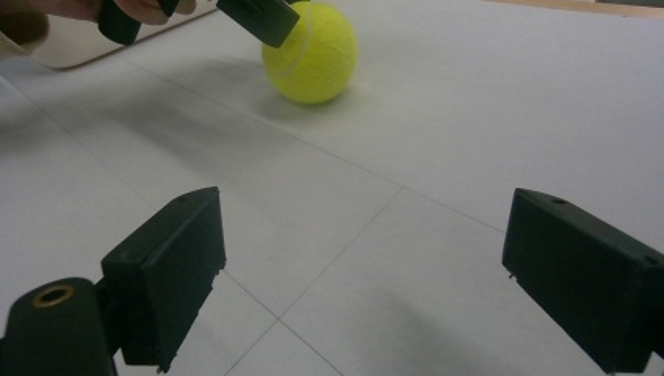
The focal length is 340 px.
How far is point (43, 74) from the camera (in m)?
0.34
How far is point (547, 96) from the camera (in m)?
0.23
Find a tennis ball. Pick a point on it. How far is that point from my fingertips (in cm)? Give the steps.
Where the fingertips would meet: pixel (358, 207), depth ≈ 11.2 cm
Tennis ball: pixel (310, 66), depth ≈ 21.2 cm
Ahead = object depth − fingertip depth = 21.2 − 11.2 = 10.0 cm
Right of the fingertips ≈ -2.2 cm
Down from the fingertips ≈ -8.2 cm
Total distance = √(ahead² + right² + down²) = √(10.0² + (-2.2)² + (-8.2)²) = 13.1 cm
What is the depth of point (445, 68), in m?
0.27
